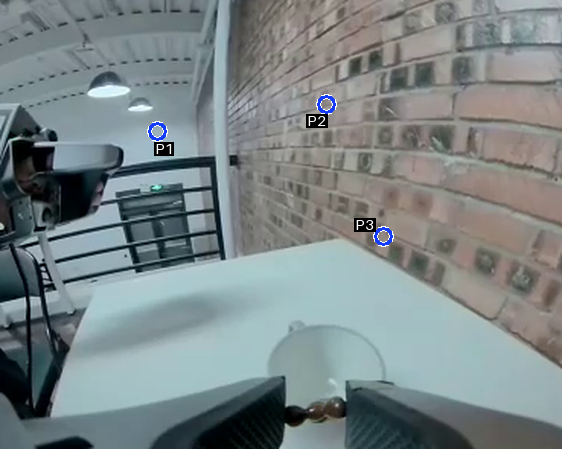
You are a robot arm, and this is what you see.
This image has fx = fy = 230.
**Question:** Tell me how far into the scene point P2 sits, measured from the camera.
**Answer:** 653 mm

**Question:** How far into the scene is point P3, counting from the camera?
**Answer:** 494 mm

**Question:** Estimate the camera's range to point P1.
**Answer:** 4363 mm

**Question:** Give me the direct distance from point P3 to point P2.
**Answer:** 429 mm

